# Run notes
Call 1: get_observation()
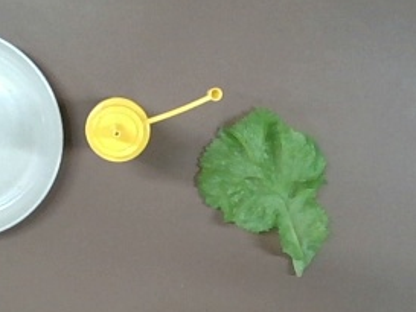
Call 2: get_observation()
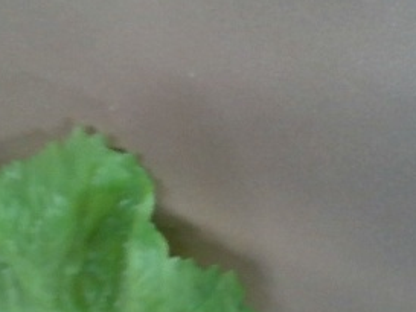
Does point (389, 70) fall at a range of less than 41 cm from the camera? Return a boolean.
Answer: True
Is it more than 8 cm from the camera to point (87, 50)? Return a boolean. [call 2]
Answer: True
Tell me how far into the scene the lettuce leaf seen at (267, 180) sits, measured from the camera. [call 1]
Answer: About 58.3 cm
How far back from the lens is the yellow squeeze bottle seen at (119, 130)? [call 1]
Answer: About 42.3 cm
